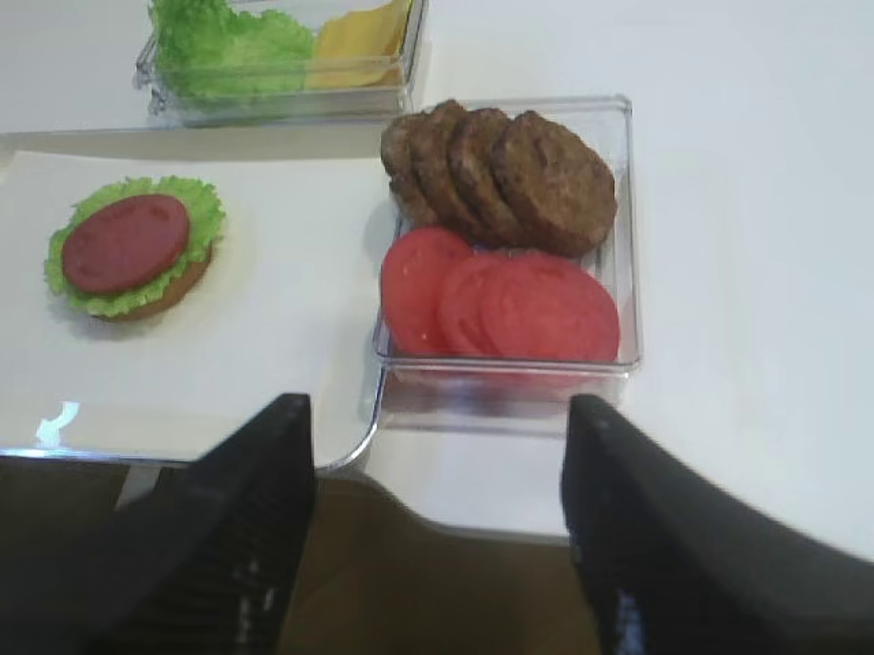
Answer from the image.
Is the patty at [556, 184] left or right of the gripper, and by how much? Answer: right 7.0cm
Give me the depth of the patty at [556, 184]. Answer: 39.1cm
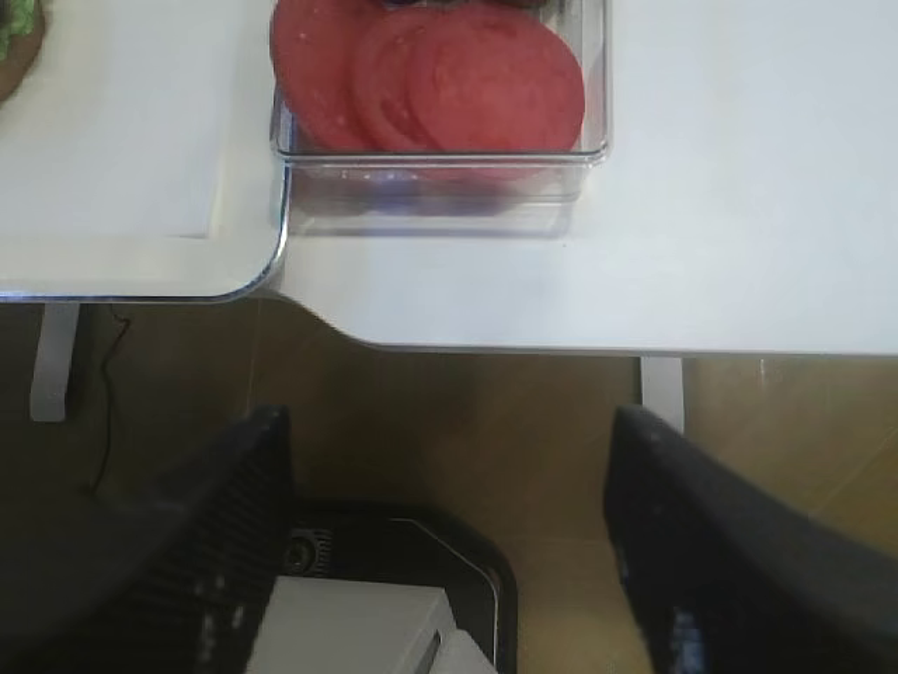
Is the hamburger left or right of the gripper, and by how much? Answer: left 19.8cm
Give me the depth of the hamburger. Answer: 32.0cm
